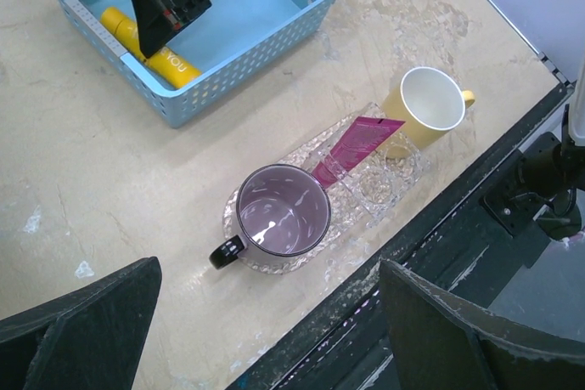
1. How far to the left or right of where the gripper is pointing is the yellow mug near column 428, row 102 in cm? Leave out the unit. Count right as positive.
18.1
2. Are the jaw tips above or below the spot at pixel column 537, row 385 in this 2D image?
above
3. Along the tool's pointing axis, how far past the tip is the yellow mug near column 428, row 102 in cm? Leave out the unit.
31.3
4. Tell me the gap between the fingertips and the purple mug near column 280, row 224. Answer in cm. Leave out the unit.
26.8
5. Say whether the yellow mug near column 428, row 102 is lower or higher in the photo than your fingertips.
higher
